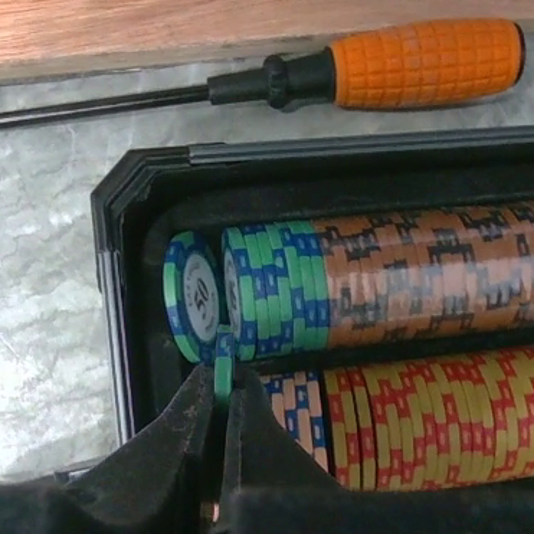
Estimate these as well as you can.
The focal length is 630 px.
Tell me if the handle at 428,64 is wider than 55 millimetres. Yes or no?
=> no
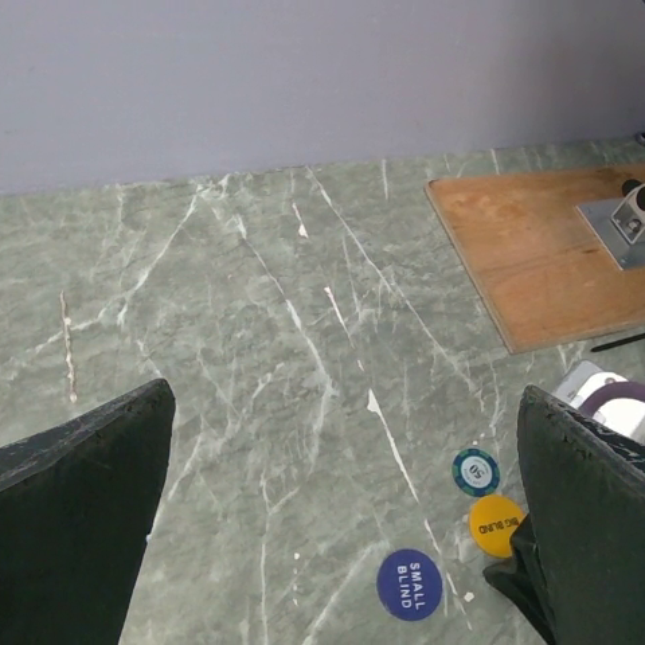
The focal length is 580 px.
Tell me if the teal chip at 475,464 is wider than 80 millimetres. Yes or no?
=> no
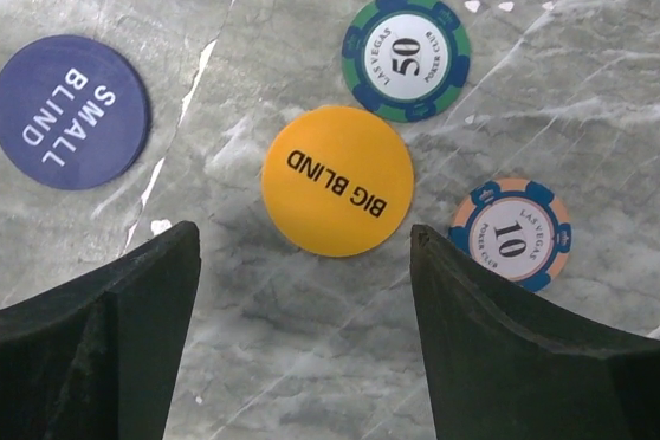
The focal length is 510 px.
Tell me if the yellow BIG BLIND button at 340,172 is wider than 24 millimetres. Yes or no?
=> yes
